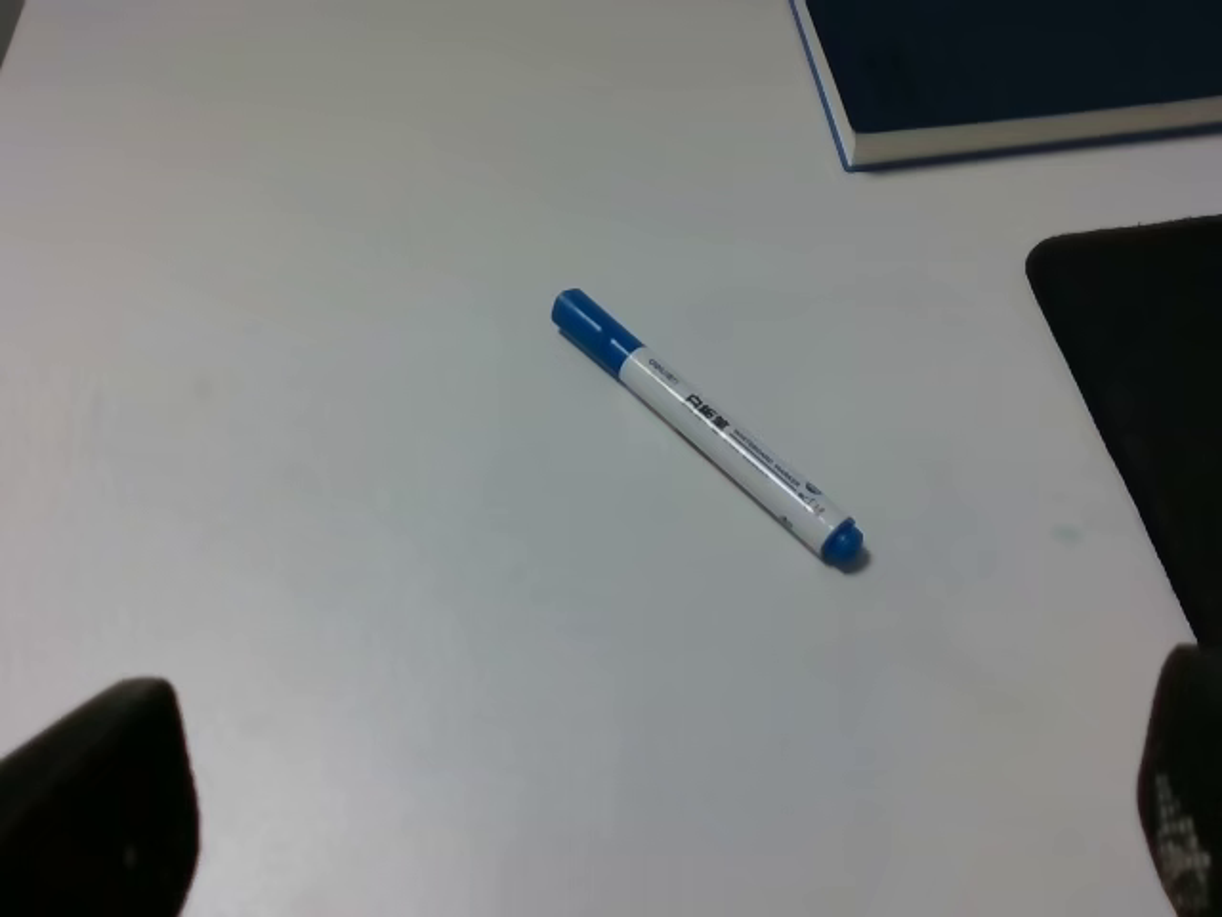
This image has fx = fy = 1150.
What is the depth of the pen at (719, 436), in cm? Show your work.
Real span ≈ 13.9 cm
Edge pixels: (558, 296), (858, 557)
Span in the image = √((858 − 558)² + (557 − 296)²) = 398 px
Distance from the camera = focal length × real span ÷ span in the image = 1150 × 13.9 ÷ 398 = 40.2 cm
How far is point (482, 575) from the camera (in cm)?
36.9
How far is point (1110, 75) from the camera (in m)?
0.48
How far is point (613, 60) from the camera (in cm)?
49.8
